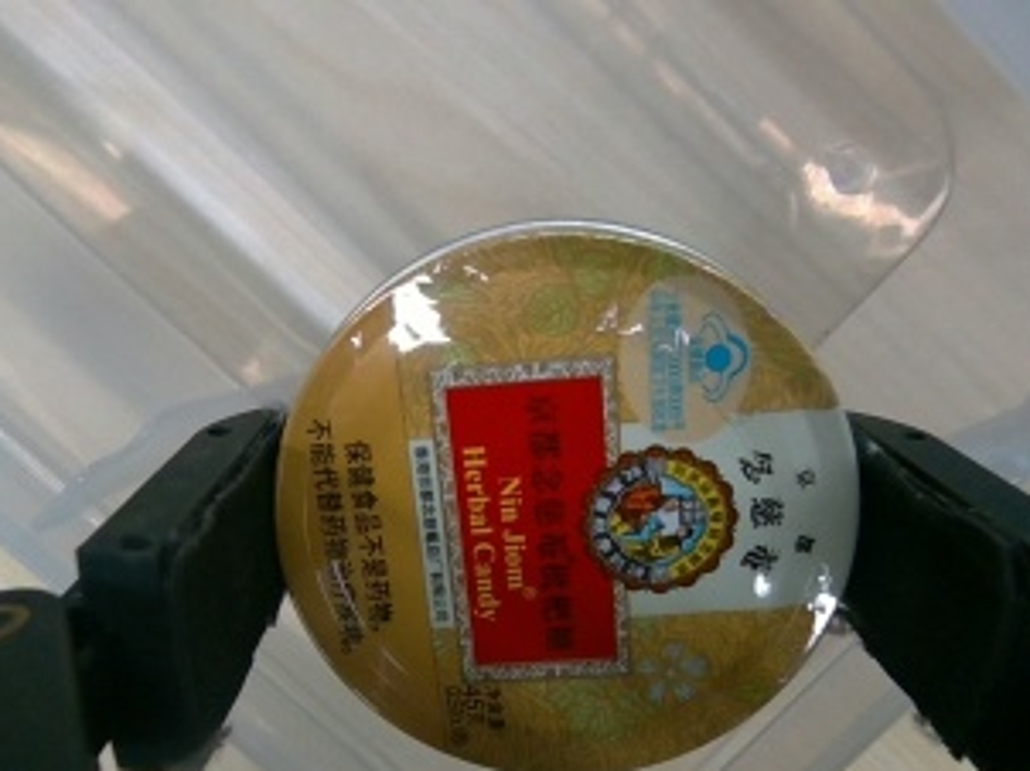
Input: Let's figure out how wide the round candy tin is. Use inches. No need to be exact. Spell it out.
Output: two inches
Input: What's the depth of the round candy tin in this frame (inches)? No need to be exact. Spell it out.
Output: three inches
